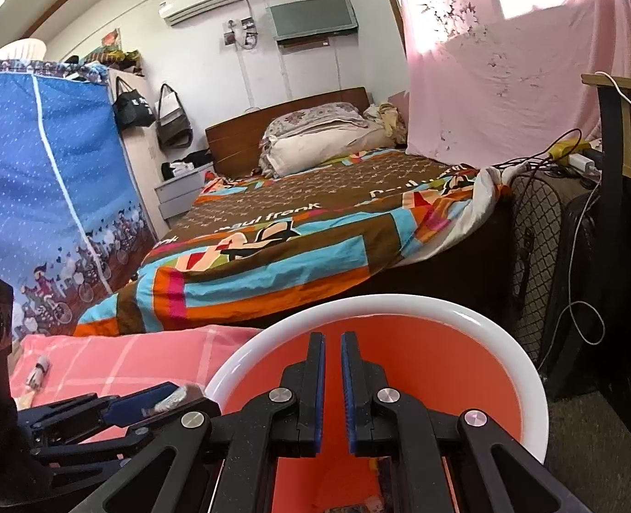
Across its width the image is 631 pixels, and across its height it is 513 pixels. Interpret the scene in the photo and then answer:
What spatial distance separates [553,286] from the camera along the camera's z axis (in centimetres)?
42.6

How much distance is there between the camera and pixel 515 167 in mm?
499

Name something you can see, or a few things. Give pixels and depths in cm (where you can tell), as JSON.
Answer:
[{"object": "blue fabric wardrobe", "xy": [32, 190]}, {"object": "suitcase", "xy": [533, 259], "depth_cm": 47.7}]

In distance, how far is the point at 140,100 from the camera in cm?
149.7

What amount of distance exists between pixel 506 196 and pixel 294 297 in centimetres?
51.1

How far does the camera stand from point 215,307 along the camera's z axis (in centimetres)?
55.2

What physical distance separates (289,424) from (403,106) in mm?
2039

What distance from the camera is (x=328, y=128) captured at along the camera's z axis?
1.79m

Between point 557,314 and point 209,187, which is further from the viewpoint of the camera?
point 209,187

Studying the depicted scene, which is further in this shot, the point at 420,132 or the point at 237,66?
the point at 237,66

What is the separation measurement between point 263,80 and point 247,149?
66.2 cm

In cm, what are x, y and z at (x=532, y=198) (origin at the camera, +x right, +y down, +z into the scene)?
(44.3, -12.4, 44.8)

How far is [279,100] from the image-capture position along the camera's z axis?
7.213ft

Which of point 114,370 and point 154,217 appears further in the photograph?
point 154,217

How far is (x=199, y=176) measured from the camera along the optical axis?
197.5 cm

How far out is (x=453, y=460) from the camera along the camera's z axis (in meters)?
0.06

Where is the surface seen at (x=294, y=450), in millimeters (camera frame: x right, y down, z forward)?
(-6, 52, 63)

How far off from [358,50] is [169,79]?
1.73 m
